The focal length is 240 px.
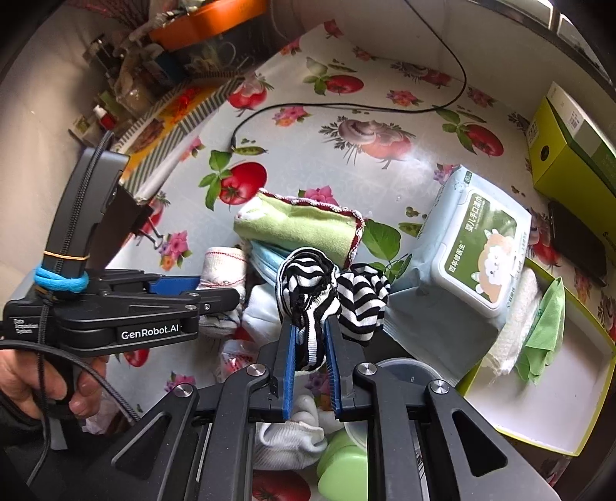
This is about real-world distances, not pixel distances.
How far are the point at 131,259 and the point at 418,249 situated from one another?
366mm

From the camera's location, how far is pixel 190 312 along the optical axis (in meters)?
0.116

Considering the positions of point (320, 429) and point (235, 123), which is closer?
point (320, 429)

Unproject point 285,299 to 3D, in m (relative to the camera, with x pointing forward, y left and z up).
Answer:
(0.129, 0.012, -0.020)

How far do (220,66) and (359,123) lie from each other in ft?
1.258

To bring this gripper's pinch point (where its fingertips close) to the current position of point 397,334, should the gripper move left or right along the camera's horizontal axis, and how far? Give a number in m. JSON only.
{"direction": "right", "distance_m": 0.067}

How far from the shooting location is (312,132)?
28.6cm

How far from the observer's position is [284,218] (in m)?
0.202

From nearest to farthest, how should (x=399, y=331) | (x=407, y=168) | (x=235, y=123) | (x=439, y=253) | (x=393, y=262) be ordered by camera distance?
(x=439, y=253) → (x=399, y=331) → (x=393, y=262) → (x=407, y=168) → (x=235, y=123)

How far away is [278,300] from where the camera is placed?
0.133 m

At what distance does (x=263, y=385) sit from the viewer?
75mm

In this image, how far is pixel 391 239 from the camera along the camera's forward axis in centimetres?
22.0

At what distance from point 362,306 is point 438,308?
57mm

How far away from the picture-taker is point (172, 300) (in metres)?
0.124

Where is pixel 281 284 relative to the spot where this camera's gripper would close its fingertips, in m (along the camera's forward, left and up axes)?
(0.011, 0.016, 0.023)

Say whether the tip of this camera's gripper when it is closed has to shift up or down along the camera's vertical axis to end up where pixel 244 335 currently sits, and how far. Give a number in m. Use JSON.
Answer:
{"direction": "down", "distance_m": 0.027}

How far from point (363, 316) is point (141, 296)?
133 mm

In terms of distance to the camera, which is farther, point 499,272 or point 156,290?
point 156,290

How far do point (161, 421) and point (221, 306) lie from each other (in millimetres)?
123

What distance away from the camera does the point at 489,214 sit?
0.144 metres

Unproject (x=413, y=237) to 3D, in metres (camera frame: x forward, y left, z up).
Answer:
(0.216, -0.104, 0.024)

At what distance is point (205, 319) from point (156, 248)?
16.6 cm

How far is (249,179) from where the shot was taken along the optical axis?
10.96 inches

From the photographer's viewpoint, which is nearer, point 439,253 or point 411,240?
point 439,253

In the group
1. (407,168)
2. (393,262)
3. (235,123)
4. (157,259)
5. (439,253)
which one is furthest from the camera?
(235,123)

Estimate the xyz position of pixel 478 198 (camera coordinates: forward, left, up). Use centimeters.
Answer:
(15.1, -13.8, 5.1)

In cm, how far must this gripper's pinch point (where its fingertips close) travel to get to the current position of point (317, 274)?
3.0
